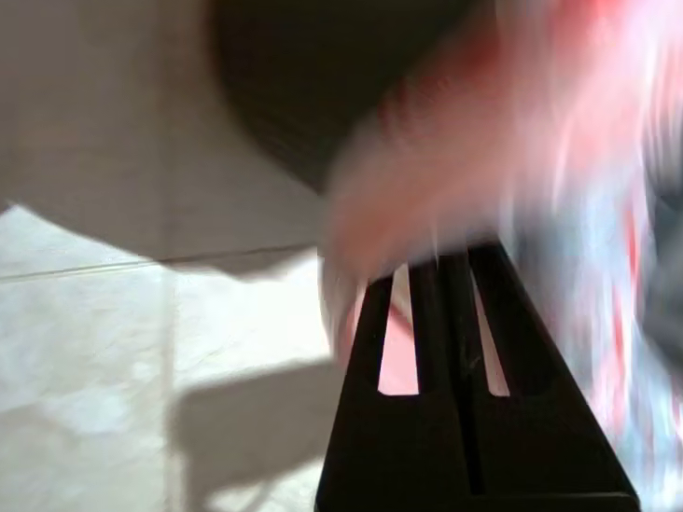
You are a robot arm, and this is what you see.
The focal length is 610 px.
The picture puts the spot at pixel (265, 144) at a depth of thirty-eight centimetres.
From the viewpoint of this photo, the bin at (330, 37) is thirty-eight centimetres away.
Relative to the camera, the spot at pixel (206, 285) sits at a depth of thirty-nine centimetres.
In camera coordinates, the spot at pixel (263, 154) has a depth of thirty-eight centimetres.
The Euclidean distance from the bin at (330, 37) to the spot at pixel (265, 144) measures eight centimetres.
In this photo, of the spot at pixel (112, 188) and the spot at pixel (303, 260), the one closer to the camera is the spot at pixel (112, 188).
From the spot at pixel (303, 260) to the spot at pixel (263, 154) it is eight centimetres.
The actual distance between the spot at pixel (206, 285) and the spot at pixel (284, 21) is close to seventeen centimetres.
